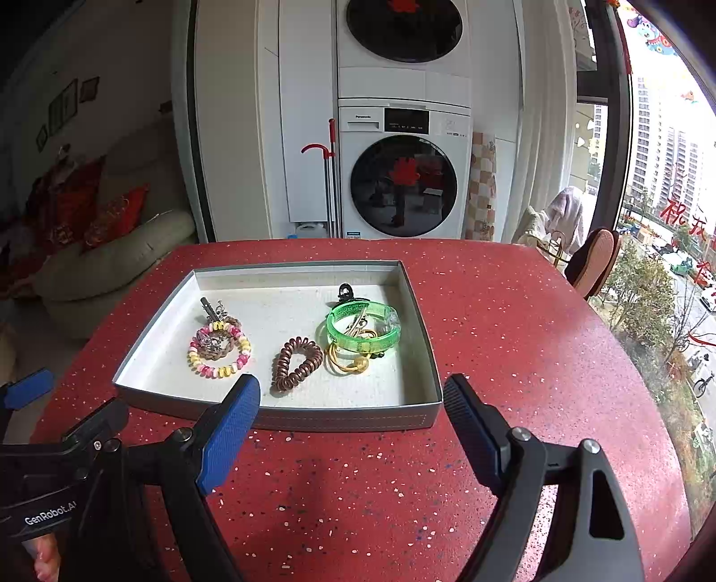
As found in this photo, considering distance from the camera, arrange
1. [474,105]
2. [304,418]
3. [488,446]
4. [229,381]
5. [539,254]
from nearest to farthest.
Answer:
[488,446]
[304,418]
[229,381]
[539,254]
[474,105]

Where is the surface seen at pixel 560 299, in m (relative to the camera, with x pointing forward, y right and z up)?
(0.329, 0.319, 0.010)

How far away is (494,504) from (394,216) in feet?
4.095

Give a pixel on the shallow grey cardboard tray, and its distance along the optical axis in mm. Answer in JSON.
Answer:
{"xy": [358, 419], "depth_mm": 182}

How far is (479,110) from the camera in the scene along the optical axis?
1.018 meters

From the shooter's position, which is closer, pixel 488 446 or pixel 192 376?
pixel 488 446

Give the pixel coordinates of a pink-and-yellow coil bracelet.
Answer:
(219, 352)

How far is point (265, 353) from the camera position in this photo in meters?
0.262

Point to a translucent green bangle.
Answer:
[364,326]

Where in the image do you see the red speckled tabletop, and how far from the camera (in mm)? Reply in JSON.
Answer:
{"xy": [515, 340], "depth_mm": 269}

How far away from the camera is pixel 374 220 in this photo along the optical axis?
1265 millimetres

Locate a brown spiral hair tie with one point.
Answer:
(296,364)

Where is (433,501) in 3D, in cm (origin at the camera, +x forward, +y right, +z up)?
(14.8, 5.7, -13.4)

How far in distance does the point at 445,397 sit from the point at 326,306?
22.8 centimetres

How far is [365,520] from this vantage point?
0.140 meters

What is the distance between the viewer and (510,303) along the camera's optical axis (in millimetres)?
324

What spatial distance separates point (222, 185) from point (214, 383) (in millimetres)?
951

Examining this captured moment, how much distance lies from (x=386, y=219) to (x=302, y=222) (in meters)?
0.421

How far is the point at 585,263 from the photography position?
0.584m

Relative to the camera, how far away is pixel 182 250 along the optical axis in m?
0.499

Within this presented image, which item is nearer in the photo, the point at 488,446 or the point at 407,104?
the point at 488,446

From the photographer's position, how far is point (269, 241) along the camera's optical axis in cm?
49.8
